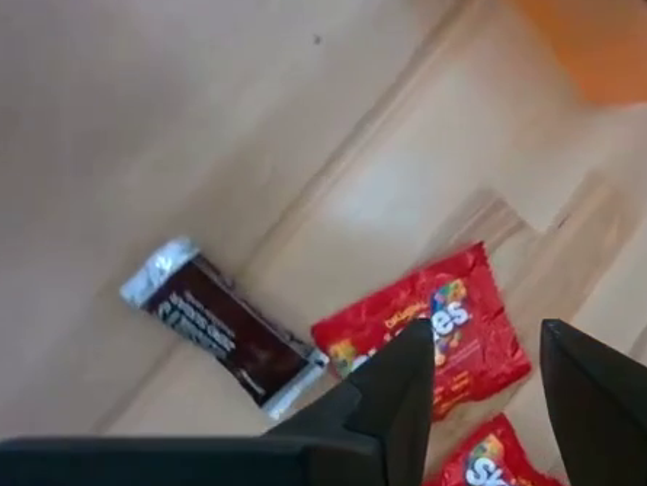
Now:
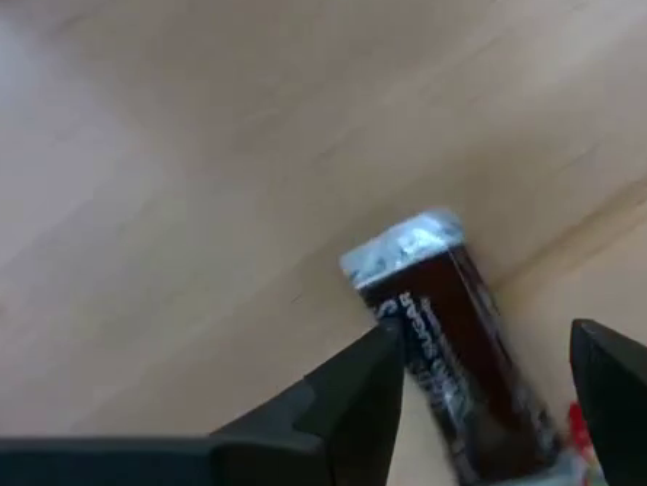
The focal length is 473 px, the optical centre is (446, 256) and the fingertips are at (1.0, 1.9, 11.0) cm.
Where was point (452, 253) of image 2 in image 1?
[195, 261]
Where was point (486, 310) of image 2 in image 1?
[230, 287]
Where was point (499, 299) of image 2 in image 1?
[240, 280]
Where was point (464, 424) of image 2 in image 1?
[240, 357]
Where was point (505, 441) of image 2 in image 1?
[272, 358]
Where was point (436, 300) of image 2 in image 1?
[195, 290]
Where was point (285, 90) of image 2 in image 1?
[44, 187]
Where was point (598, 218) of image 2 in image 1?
[287, 216]
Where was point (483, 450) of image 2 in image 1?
[260, 369]
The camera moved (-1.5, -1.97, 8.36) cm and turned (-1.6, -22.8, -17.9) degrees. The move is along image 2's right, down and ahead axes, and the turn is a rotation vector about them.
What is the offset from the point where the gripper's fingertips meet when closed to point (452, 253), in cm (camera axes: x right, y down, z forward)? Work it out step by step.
Same point in image 1: (195, 261)
Lens distortion: small
Corrected for the turn = (195, 261) rotated by (1.6, 22.8, 17.9) degrees = (412, 207)
Parallax in y = 207 - 253 = -46 px
Pixels from centre = 207 - 256 = -49 px
Depth = (focal length * move down - pixels from centre * move ahead) / parallax = (473 * (-1.97) - (-49) * 8.36) / (-46) = (-931.81 - (-409.64)) / (-46) = -522.17 / (-46) = 11.4 cm
Right of the camera = (x - centre x) * depth / focal length = (452 - 446) * 11.4 / 473 = 0.1 cm
Down from the camera = (y - centre y) * depth / focal length = (253 - 256) * 11.4 / 473 = -0.1 cm
From the fingertips = (right, down, depth) - fingertips = (0.1, -0.1, 11.4) - (1.0, 1.9, 11.0) = (-0.9, -2.0, 0.4) cm
Between the fingers? maybe
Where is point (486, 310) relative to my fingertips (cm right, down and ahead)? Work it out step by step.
Same point in image 1: (230, 287)
Lens distortion: small
Corrected for the turn = (230, 287) rotated by (1.6, 22.8, 17.9) degrees = (432, 238)
Parallax in y = 238 - 310 = -72 px
Pixels from centre = 238 - 256 = -18 px
Depth = (focal length * move down - pixels from centre * move ahead) / parallax = (473 * (-1.97) - (-18) * 8.36) / (-72) = (-931.81 - (-150.48)) / (-72) = -781.33 / (-72) = 10.9 cm
Right of the camera = (x - centre x) * depth / focal length = (486 - 446) * 10.9 / 473 = 0.9 cm
Down from the camera = (y - centre y) * depth / focal length = (310 - 256) * 10.9 / 473 = 1.2 cm
From the fingertips = (right, down, depth) - fingertips = (0.9, 1.2, 10.9) - (1.0, 1.9, 11.0) = (-0.1, -0.7, -0.1) cm
Between the fingers? yes
